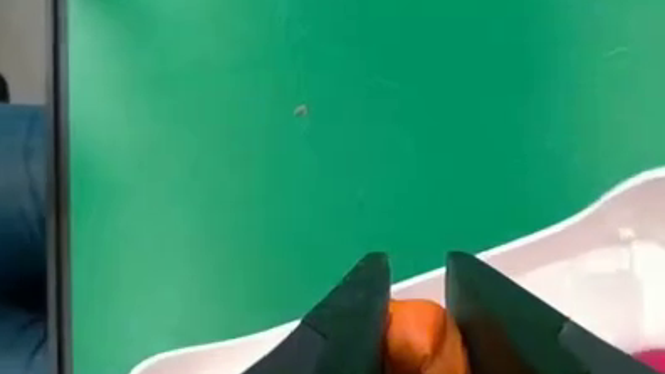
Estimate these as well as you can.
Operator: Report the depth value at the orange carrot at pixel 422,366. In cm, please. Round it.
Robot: roughly 8 cm
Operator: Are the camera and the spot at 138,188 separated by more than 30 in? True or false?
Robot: false
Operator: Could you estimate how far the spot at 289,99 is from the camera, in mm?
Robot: roughly 272 mm
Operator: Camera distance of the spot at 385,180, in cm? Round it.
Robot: roughly 24 cm
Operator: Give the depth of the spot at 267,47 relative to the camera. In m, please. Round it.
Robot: roughly 0.28 m
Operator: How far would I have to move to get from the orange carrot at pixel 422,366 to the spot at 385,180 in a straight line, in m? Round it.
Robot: roughly 0.17 m
